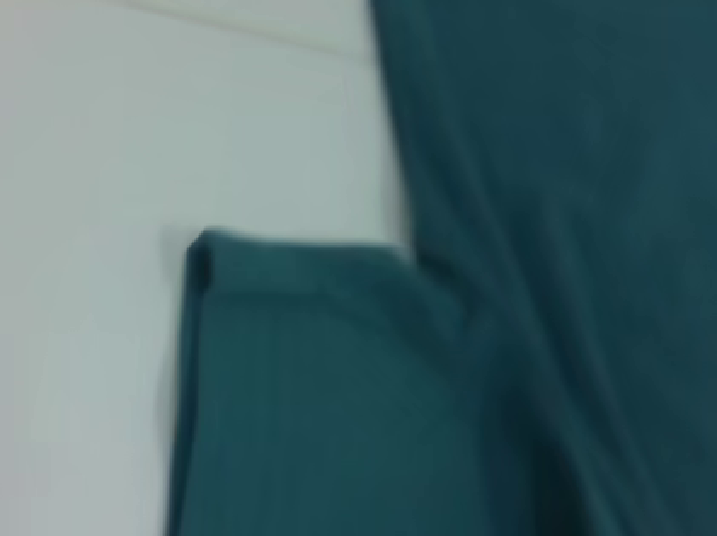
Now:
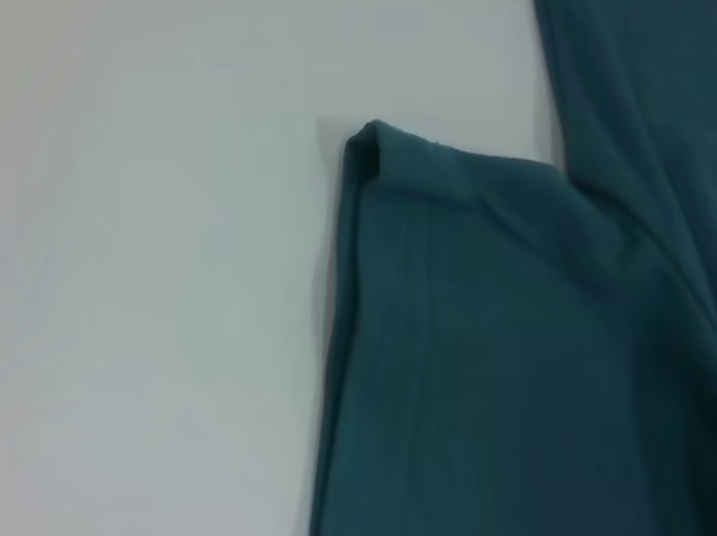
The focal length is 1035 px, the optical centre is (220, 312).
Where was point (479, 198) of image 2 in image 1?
[320, 288]
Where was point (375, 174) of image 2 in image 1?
[209, 284]
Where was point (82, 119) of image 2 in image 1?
out of view
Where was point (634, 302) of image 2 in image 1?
[476, 371]
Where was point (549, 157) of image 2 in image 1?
[394, 233]
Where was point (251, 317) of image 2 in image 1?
[90, 445]
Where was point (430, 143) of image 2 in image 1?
[267, 242]
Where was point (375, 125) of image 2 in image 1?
[208, 235]
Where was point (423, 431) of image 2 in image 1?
[261, 535]
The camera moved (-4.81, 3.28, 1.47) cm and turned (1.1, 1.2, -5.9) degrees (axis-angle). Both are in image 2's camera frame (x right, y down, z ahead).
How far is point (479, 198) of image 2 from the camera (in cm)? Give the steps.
Same point in image 1: (320, 288)
Lens distortion: small
With the camera's turn undone = (320, 288) rotated by (-1.1, -1.2, 5.9) degrees = (299, 317)
Shift in x = 299 − 479 = -180 px
Pixels from centre = 299 − 220 = 79 px
Depth = (focal length × move right − pixels from centre × move ahead) / shift = (1035 × (-4.81) − 79 × 1.47) / (-180) = (-4978.35 − 116.13) / (-180) = -5094.48 / (-180) = 28.3 cm
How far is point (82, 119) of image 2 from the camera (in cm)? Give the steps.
Same point in image 1: out of view, so can't triangulate
Depth ≈ 25.0 cm
